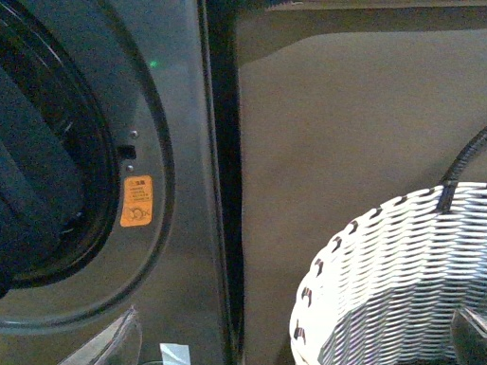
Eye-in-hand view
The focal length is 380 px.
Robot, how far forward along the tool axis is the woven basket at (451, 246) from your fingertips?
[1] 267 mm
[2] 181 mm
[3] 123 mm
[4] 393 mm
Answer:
[1] 267 mm
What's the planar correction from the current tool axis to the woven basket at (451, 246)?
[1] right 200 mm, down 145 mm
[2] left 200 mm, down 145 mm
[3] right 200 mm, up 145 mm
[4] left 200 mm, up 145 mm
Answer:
[1] right 200 mm, down 145 mm
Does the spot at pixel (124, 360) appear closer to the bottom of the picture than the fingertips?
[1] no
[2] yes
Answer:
[2] yes
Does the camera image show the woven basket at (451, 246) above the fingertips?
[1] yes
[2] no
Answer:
[1] yes
